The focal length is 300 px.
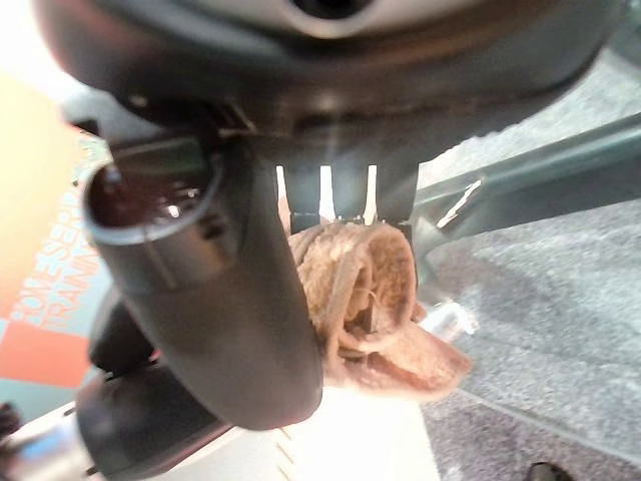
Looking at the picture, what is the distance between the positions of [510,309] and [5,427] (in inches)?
27.44

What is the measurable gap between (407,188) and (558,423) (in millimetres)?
595

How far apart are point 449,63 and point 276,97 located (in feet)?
0.093

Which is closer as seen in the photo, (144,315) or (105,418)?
(144,315)

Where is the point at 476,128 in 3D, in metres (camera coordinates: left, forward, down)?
(-0.032, 0.062, -0.024)

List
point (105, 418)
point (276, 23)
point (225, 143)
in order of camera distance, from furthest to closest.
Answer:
point (105, 418), point (225, 143), point (276, 23)

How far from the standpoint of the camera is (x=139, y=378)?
0.666ft

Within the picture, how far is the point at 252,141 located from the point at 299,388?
72 mm

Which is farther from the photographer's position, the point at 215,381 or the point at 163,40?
the point at 215,381

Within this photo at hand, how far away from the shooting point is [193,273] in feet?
0.211

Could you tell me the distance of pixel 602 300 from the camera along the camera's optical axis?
1.617 ft

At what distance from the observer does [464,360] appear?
0.391 ft

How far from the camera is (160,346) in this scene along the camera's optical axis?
0.074m

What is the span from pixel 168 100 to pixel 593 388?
0.652m

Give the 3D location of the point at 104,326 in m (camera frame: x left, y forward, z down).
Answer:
(0.142, 0.201, 0.051)

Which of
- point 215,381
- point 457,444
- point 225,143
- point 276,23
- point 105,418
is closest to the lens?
point 276,23

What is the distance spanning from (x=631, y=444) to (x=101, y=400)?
640mm

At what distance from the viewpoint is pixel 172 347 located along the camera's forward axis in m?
0.074

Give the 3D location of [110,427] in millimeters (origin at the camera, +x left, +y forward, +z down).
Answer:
(125, 182, 107)

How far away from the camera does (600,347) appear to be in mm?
475

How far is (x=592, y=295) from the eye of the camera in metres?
0.506

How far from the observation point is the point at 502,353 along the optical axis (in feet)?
1.893
